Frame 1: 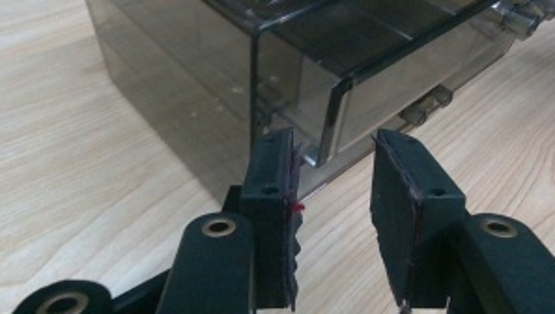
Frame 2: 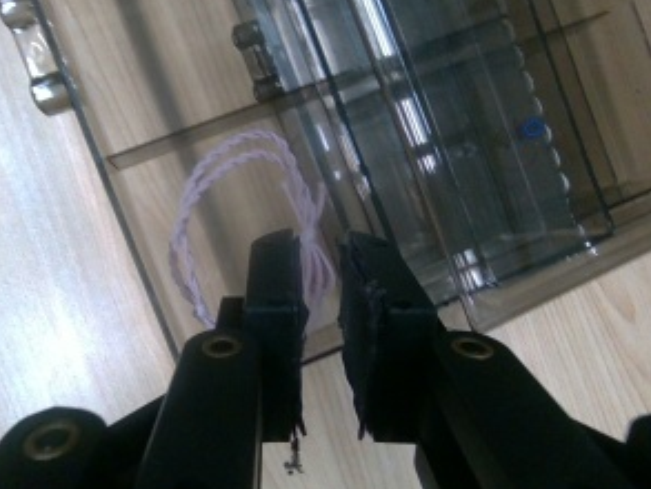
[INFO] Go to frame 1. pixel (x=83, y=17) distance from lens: 10.7 inches
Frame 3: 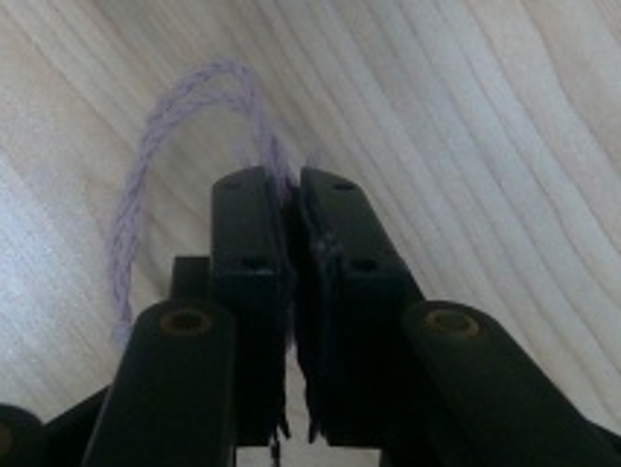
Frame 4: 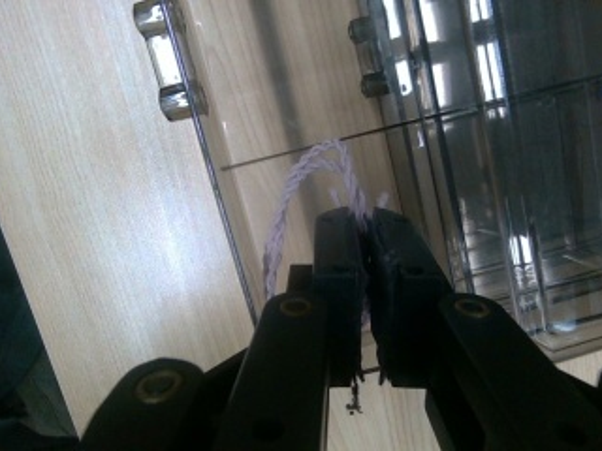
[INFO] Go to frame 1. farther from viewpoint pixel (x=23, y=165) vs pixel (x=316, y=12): pixel (x=23, y=165)
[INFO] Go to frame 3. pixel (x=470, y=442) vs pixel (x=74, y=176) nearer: pixel (x=470, y=442)
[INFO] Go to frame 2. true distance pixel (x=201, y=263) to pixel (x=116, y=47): 4.1 inches
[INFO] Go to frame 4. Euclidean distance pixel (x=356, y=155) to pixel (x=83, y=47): 5.6 inches
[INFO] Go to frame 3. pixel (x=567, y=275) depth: 7.3 inches
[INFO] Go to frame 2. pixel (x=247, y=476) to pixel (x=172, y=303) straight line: 6.9 inches
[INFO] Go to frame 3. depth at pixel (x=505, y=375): 2.8 inches
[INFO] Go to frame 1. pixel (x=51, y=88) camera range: 9.0 inches
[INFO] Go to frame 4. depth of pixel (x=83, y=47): 7.9 inches
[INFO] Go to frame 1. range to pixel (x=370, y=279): 6.8 inches
